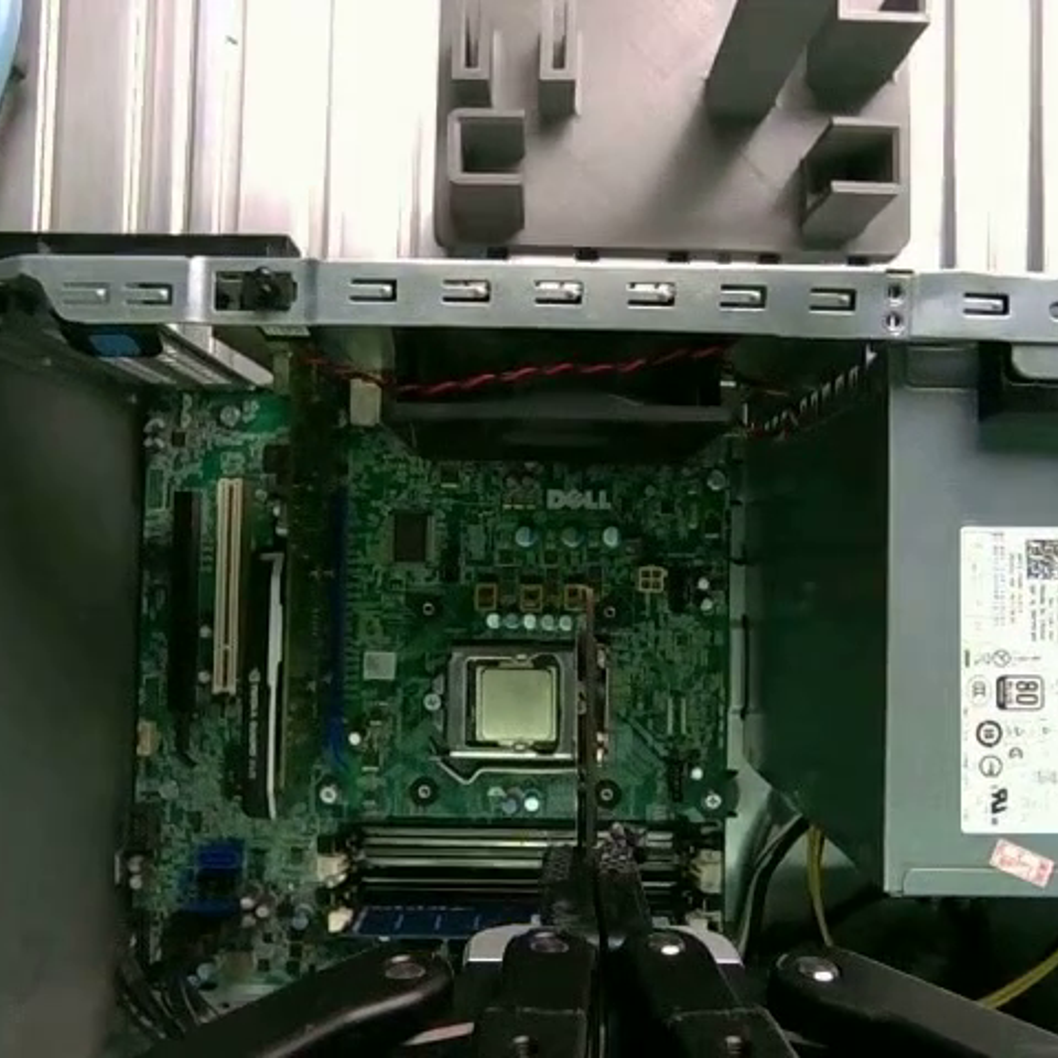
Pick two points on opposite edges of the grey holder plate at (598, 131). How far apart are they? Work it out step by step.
Actual size ≈ 18.1 cm
Edges: (439, 130), (904, 130)
Size in pixels = 904 − 439 = 465 px
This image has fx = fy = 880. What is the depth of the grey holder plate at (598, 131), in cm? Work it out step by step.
Distance from the camera = focal length × actual size / size in pixels = 880 × 18.1 / 465 = 34.3 cm
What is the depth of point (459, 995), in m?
0.110
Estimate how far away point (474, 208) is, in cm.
35.5
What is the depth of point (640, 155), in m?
0.377
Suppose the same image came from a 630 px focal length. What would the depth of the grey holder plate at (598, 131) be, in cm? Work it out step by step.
Distance from the camera = focal length × actual size / size in pixels = 630 × 18.1 / 465 = 24.5 cm
